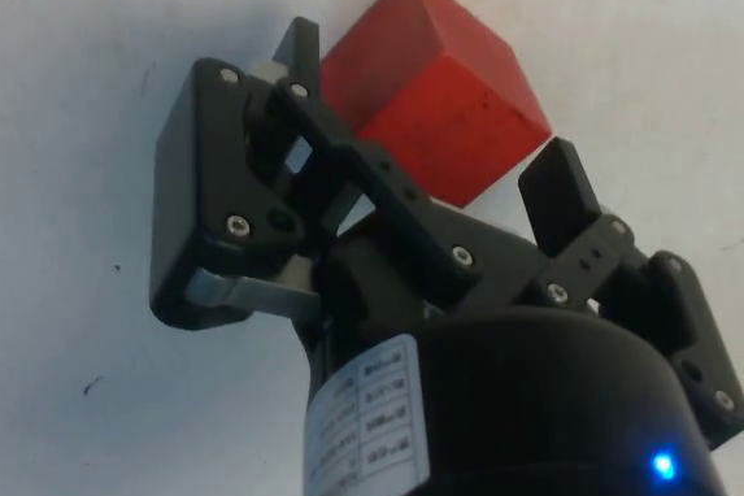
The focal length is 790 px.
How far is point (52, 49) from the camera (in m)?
0.25
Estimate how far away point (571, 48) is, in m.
0.27
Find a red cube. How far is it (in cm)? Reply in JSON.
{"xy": [422, 79], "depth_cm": 21.0}
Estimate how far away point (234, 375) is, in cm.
37.8
